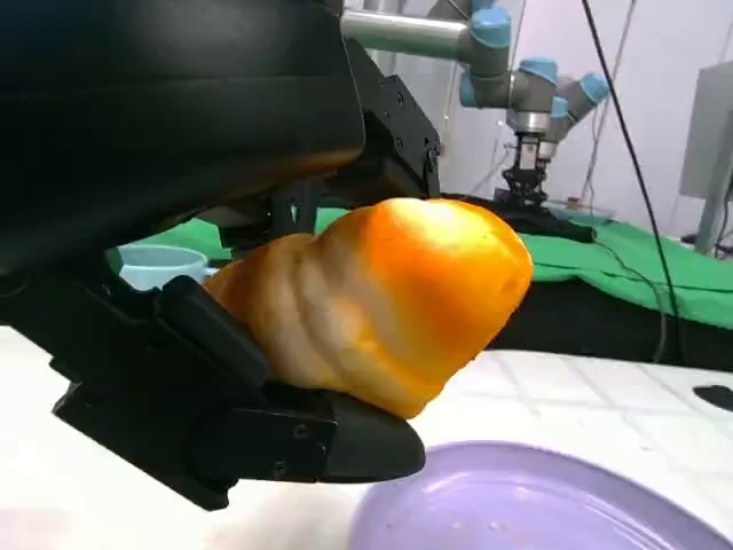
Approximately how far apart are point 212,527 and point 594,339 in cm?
43.9

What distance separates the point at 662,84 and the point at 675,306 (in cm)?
103.6

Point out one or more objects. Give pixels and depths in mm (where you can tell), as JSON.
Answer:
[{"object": "plate", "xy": [538, 504], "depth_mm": 258}, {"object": "bread", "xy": [378, 300]}]

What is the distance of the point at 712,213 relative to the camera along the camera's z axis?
2.648 feet

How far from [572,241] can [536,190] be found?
0.206 metres

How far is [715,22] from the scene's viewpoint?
45.87 inches

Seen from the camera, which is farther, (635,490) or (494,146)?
(494,146)

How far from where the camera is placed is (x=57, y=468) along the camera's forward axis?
25.1 cm

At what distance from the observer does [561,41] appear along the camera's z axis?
48.53 inches

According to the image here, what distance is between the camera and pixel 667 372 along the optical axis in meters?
0.496

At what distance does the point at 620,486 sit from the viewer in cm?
26.4

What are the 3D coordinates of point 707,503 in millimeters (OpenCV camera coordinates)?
(217, 148, 289)

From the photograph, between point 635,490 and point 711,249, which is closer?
point 635,490

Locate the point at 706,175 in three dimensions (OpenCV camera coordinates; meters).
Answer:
(0.669, -0.203, 0.894)

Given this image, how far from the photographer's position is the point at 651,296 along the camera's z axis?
1.617 ft

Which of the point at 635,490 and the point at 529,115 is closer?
the point at 635,490

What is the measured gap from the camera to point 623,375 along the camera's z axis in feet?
1.556

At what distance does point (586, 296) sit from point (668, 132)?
1044 millimetres
